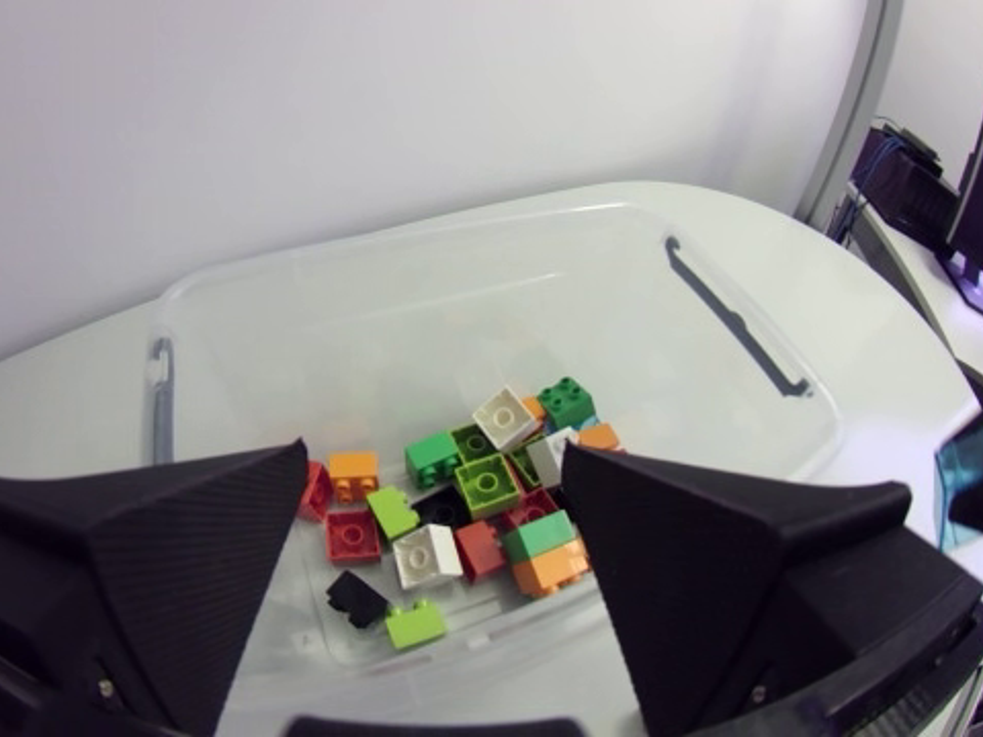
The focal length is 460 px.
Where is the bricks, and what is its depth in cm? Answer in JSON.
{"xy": [484, 492], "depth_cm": 26.7}
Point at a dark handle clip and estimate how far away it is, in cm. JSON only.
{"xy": [734, 316], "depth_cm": 21.2}
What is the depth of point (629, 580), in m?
0.072
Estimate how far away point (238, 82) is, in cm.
35.4
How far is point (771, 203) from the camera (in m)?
1.042
